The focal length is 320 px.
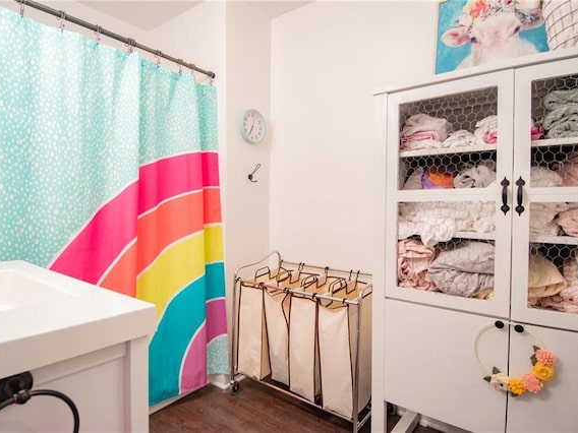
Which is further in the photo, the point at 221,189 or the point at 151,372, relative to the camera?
the point at 221,189

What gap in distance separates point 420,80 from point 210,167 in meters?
1.27

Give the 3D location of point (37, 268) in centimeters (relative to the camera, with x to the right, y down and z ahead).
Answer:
(-82, 17, 104)

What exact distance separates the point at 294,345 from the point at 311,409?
0.41m

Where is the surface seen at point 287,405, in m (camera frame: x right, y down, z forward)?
(-0.01, 1.09, 1.86)

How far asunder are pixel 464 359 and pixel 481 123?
929mm

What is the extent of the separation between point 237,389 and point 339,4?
248 cm

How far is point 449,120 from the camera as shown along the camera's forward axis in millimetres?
1457

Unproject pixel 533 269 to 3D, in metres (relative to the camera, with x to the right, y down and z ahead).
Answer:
(0.88, 0.19, 1.18)

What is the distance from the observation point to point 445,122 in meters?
1.41

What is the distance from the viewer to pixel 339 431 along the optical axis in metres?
1.65

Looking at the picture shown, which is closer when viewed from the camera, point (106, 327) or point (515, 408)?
point (106, 327)

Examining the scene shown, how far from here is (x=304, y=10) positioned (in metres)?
2.16

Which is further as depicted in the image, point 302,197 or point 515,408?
point 302,197

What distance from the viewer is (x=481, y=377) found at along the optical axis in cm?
123

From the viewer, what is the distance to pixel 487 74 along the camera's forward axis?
122 centimetres

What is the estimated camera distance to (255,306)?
191cm

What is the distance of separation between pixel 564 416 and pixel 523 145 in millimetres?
929

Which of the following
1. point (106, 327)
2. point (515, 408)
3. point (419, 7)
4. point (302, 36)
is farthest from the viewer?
point (302, 36)

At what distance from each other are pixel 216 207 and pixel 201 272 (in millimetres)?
413

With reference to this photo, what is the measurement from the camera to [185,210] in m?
1.88

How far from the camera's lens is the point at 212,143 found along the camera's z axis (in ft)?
6.70

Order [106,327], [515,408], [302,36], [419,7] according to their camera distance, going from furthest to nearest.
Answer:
1. [302,36]
2. [419,7]
3. [515,408]
4. [106,327]
